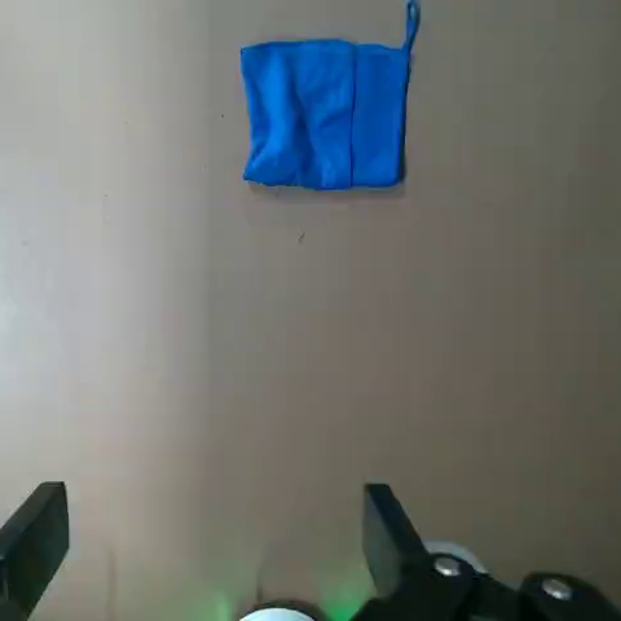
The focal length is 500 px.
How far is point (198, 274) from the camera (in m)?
0.582
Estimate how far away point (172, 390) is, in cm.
61.8
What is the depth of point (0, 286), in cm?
59.1
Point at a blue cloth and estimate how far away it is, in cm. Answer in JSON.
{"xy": [326, 100], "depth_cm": 52.5}
